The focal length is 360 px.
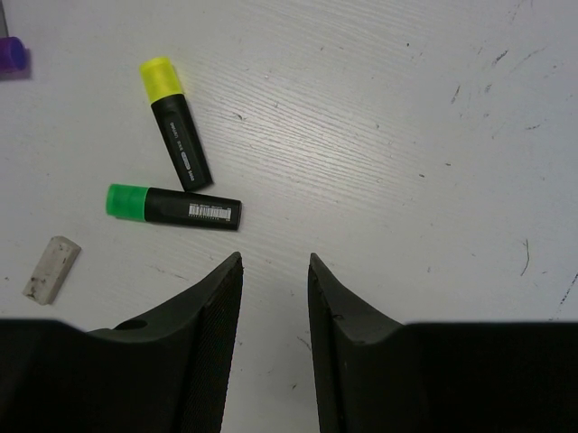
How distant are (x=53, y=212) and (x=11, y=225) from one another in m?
0.040

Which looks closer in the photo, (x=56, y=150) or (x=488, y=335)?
(x=488, y=335)

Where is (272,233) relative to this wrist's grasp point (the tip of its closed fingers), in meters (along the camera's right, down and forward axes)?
(-0.007, -0.008, 0.133)

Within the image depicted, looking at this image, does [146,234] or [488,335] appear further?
[146,234]

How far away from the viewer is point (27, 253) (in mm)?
295

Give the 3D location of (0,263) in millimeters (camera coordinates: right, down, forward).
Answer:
(-245, 36, 296)

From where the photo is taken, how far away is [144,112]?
28.8 cm

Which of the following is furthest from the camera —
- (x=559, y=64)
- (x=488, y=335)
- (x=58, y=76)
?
(x=58, y=76)

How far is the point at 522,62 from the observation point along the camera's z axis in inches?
10.63

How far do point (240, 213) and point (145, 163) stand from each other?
89 mm

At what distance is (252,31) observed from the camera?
0.282 meters

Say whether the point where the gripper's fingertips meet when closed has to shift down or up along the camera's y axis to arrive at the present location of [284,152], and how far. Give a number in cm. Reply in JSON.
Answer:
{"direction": "up", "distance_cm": 7.1}

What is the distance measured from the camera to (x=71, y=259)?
0.288m

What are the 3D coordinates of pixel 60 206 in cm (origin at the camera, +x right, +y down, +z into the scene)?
(-19.2, -1.3, 29.3)

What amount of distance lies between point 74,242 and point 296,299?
0.625 ft

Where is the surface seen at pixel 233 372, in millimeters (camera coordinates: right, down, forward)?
(-45, 122, 286)

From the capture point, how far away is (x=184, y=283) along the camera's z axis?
28.8 cm

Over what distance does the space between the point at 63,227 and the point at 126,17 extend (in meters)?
0.182

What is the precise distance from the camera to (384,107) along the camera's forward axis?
27.7 centimetres

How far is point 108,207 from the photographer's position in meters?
0.276

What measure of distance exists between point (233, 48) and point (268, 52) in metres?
0.029

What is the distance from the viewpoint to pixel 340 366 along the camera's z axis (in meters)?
0.055

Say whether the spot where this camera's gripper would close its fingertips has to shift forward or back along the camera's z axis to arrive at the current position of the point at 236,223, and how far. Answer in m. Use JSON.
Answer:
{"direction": "forward", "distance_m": 0.125}

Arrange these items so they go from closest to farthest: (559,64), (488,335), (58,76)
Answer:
(488,335) < (559,64) < (58,76)

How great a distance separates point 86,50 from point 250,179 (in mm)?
175

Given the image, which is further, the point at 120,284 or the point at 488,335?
the point at 120,284

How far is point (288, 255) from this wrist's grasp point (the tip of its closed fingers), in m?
0.133
